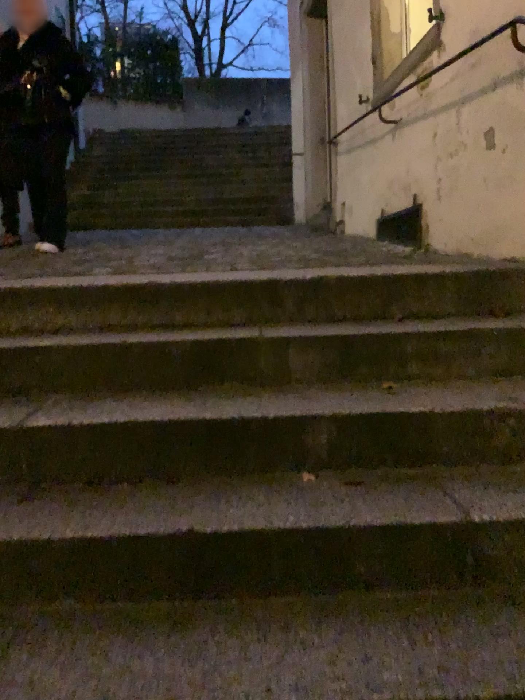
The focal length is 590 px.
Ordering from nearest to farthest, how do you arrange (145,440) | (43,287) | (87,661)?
(87,661), (145,440), (43,287)

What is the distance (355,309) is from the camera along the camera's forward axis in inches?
81.5

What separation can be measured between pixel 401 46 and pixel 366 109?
1.52 feet

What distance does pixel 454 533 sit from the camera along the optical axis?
4.10 ft

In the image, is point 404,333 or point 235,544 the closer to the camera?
point 235,544

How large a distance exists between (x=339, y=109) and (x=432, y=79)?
179 centimetres

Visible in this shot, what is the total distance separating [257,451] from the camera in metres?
1.52

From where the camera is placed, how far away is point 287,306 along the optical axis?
207 centimetres

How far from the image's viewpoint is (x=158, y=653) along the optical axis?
1.06 m

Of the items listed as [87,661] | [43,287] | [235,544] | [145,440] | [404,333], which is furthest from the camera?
[43,287]

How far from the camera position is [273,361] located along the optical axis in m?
1.80

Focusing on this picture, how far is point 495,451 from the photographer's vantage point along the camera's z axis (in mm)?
1520

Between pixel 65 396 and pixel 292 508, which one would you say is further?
pixel 65 396

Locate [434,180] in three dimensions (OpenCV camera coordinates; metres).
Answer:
(0.89, -0.83, 3.01)

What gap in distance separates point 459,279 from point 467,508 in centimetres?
102

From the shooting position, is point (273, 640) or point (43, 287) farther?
point (43, 287)

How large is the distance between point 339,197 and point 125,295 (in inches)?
125

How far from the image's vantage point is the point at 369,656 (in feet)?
3.41

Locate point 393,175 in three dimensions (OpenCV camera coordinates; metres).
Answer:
(0.82, -1.03, 3.62)

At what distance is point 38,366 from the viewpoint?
1.81m

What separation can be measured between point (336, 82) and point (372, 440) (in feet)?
13.0

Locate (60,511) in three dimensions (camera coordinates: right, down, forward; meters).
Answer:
(-0.46, 0.38, 1.33)

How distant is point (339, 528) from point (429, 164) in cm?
237
